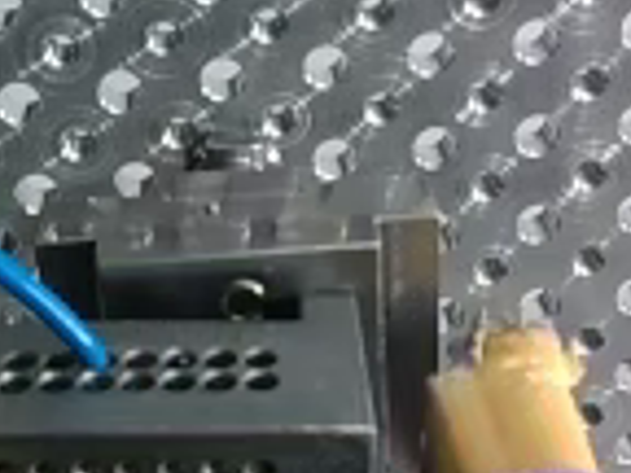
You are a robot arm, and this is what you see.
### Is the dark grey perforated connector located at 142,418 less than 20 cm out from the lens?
yes

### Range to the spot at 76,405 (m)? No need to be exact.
0.13 m

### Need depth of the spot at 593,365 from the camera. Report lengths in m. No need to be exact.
0.31 m

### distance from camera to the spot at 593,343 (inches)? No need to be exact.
12 in

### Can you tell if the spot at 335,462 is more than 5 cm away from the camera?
yes

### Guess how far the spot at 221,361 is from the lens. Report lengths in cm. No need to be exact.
13 cm

